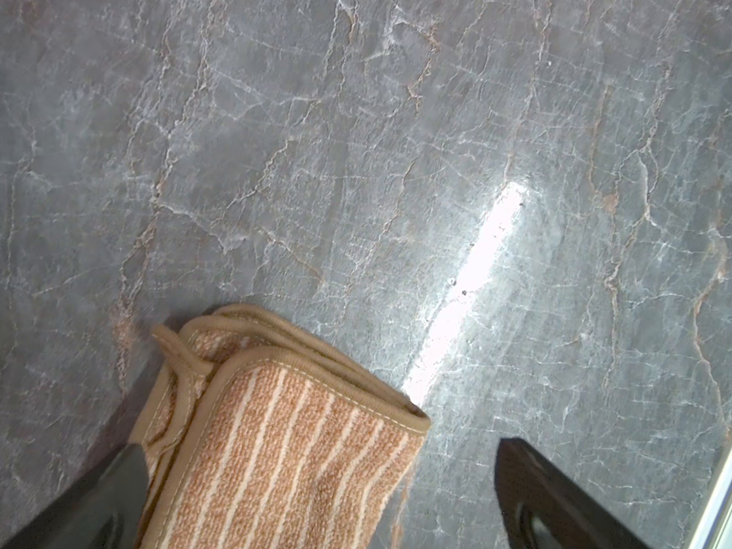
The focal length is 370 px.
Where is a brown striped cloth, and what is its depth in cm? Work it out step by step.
Position in the image: (279, 440)
Endpoints: (131, 440), (420, 446)
Span in pixels = √((420 − 131)² + (446 − 440)²) = 289 px
Actual span ≈ 13.7 cm
Distance from the camera = focal length × actual span / span in pixels = 370 × 13.7 / 289 = 17.5 cm
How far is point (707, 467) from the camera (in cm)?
23.5
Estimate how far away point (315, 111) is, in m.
0.198
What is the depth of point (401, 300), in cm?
20.5
